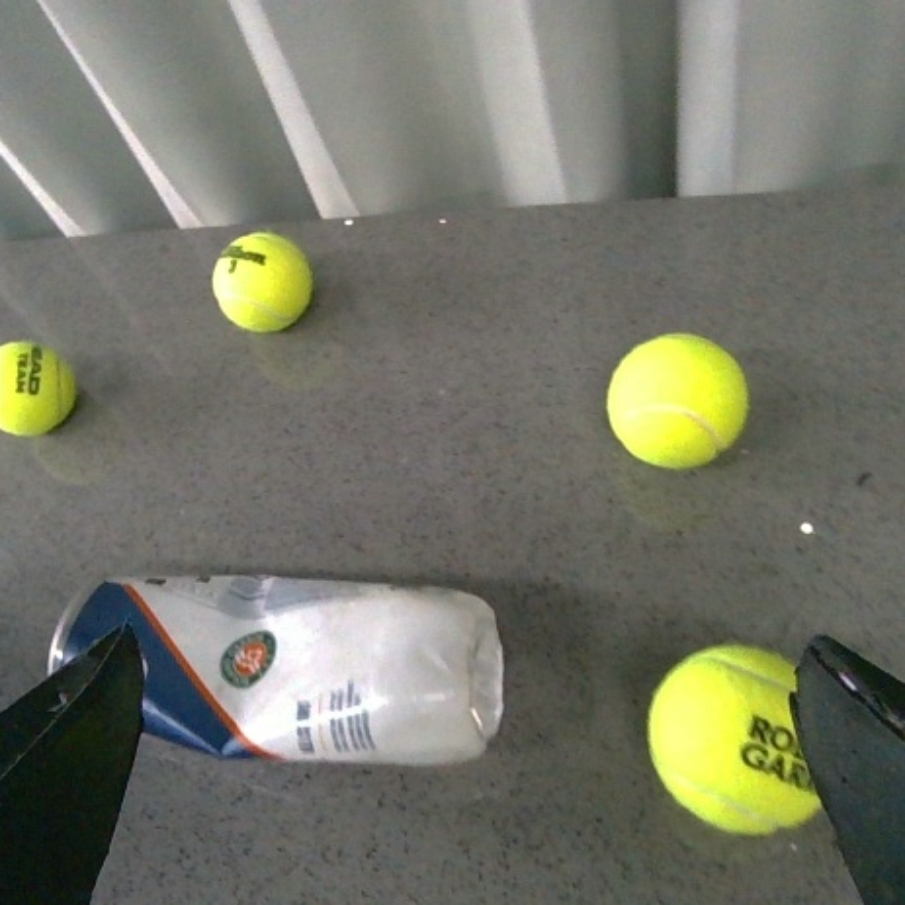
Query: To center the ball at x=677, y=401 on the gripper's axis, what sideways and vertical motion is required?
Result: The gripper should go 12.6 centimeters to the right and 8.4 centimeters down.
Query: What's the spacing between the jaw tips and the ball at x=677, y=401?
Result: I estimate 30.5 centimeters.
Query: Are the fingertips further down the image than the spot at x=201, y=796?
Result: No.
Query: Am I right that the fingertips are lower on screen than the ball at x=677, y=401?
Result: Yes.
